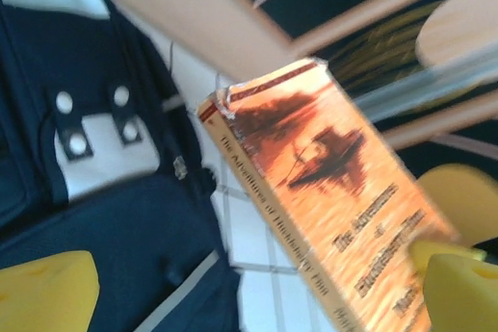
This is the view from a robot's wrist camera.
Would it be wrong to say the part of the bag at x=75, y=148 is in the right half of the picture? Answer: Yes
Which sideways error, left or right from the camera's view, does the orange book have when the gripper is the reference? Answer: Right
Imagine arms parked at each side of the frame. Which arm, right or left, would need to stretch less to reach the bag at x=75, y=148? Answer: Left
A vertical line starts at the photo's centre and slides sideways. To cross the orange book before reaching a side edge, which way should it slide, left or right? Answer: Right
